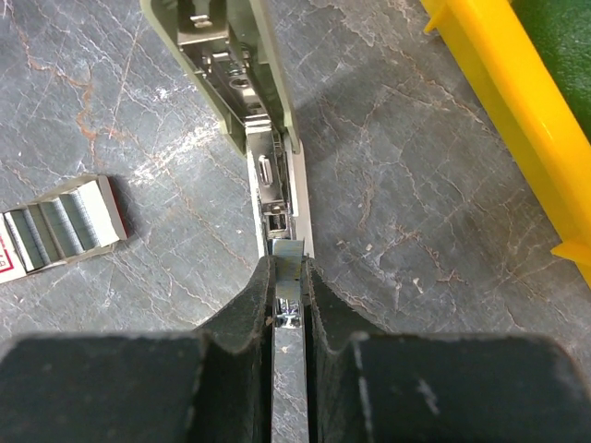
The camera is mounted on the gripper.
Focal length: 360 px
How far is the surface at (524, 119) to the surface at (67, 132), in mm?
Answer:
227 millimeters.
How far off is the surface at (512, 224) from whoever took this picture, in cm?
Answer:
18.8 centimeters.
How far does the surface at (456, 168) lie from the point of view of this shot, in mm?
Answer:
187 millimeters.
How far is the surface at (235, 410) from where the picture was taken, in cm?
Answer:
5.6 centimeters.
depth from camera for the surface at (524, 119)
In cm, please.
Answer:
12.8 centimeters.
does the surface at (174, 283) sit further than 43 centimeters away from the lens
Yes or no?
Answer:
No.
